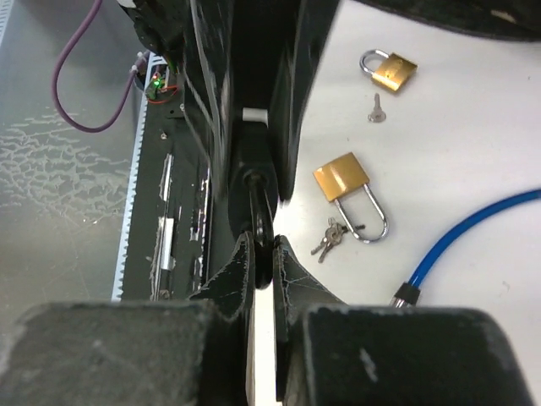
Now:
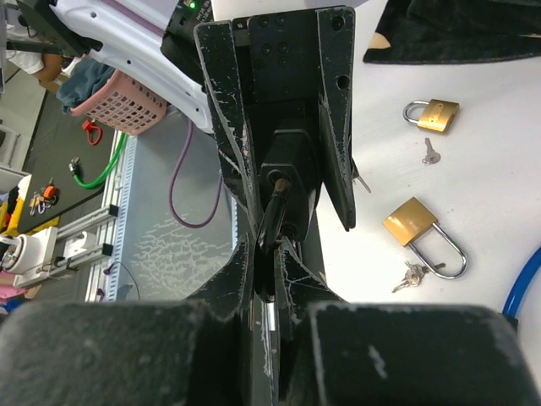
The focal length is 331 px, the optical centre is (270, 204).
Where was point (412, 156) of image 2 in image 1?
[358, 109]
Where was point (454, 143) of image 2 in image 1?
[403, 106]
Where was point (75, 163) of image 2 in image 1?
out of view
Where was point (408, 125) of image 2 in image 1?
[362, 75]
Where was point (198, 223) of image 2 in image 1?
[89, 127]
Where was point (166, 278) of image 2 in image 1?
[34, 188]
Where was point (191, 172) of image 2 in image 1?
[90, 63]
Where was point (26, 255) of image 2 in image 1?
out of view
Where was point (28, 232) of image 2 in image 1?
out of view
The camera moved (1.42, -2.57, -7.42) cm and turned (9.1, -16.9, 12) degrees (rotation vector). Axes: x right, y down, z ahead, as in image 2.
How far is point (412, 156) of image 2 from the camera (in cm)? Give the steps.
Same point in image 1: (358, 109)
Lens distortion: small
Without the rotation = (358, 109) rotated by (-9.1, 16.9, -12) degrees = (449, 128)
Disparity in x = 449 − 412 = 37 px
Pixels from centre = 449 − 270 = 179 px
Depth = (focal length × move right − pixels from centre × move ahead) ÷ disparity = (331 × 1.42 − 179 × (-7.42)) ÷ 37 = (470.02 − (-1328.18)) ÷ 37 = 1798.2 ÷ 37 = 48.6 cm
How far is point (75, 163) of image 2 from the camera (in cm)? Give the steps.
Same point in image 1: out of view, so can't triangulate
Estimated depth ≈ 112.4 cm
